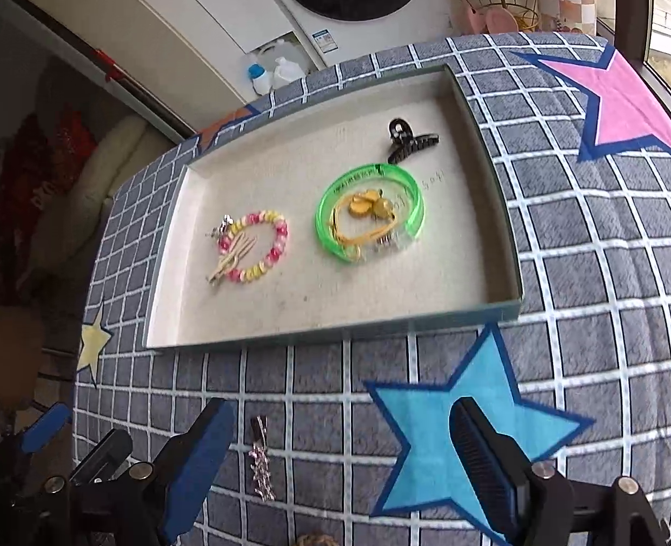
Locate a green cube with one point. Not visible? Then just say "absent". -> absent
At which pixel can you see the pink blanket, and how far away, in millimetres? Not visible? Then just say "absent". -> absent
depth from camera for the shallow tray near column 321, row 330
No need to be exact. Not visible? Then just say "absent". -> 186 millimetres
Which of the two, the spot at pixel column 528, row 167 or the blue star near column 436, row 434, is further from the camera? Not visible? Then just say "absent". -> the spot at pixel column 528, row 167
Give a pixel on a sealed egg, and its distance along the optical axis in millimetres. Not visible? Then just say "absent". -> absent
